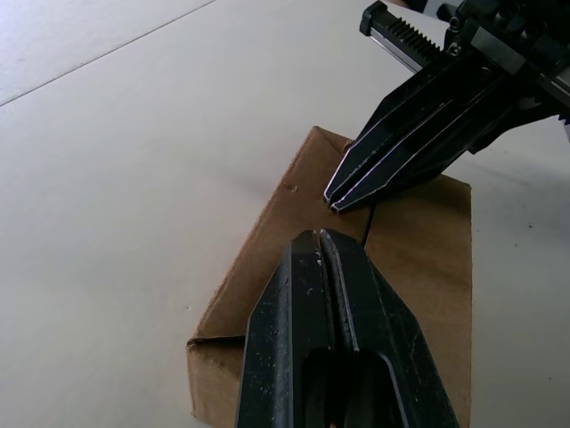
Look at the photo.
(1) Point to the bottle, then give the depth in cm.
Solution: I can't answer that: there isn't a bottle in the photo.
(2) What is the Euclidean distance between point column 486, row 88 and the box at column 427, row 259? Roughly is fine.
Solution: The real-world distance between point column 486, row 88 and the box at column 427, row 259 is approximately 6 cm.
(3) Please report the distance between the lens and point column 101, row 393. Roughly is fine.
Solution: Seen from the camera, point column 101, row 393 lies at a depth of 11 cm.
